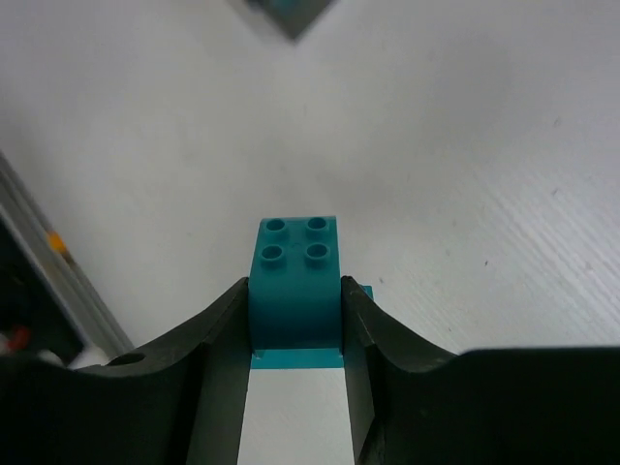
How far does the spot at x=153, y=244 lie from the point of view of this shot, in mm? 323
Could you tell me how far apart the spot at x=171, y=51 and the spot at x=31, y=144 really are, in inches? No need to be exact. 7
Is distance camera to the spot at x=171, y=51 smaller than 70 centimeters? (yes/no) Yes
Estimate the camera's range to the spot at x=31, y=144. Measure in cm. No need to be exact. 36
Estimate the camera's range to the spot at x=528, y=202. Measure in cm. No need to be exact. 23
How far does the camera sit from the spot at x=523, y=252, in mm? 236
